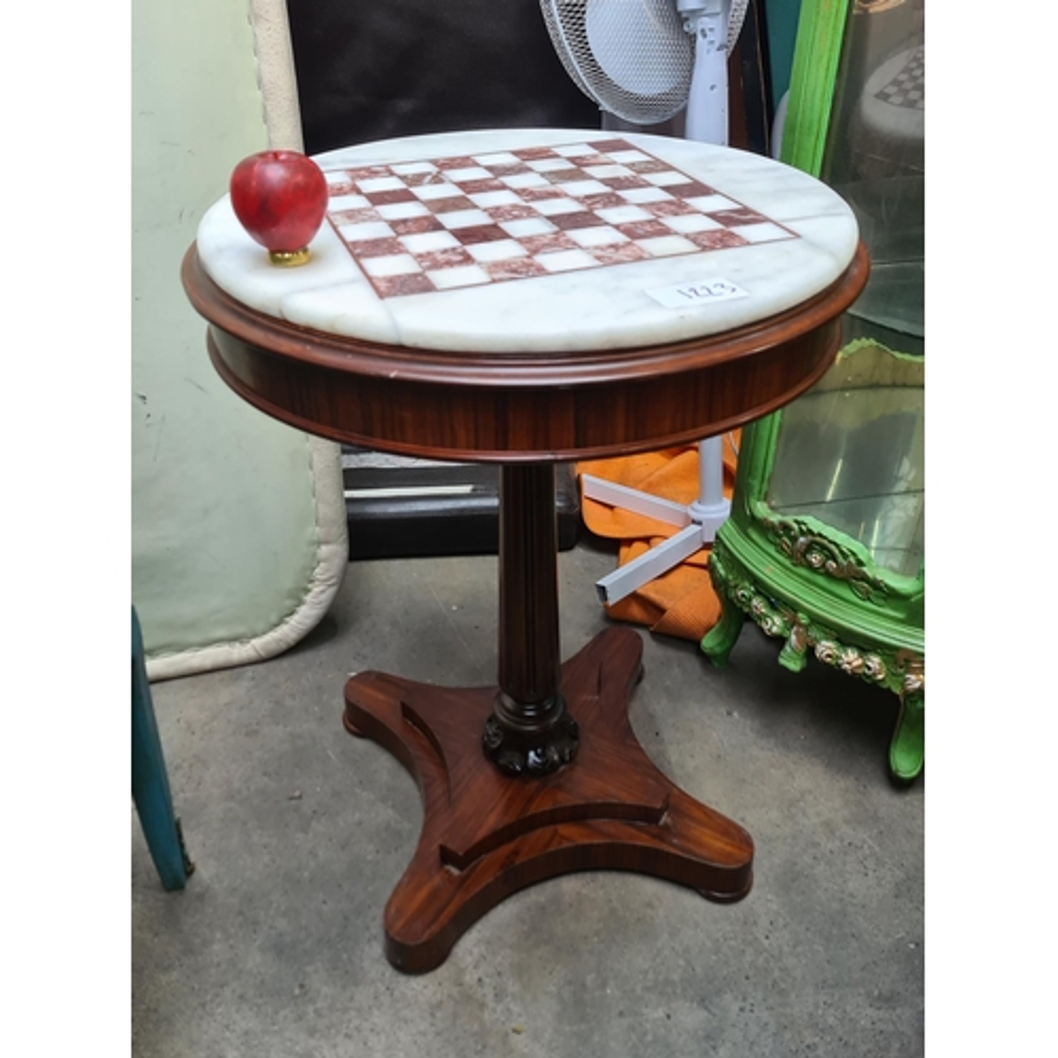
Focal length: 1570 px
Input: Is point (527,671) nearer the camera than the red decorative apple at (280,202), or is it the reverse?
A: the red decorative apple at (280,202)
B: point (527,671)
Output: A: the red decorative apple at (280,202)
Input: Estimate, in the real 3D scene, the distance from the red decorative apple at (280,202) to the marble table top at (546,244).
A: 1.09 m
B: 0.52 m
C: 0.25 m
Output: C: 0.25 m
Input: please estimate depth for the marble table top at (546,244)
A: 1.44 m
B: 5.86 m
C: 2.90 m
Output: A: 1.44 m
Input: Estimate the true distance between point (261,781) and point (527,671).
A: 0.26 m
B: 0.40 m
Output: B: 0.40 m
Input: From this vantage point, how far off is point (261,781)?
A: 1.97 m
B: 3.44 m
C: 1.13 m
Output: A: 1.97 m
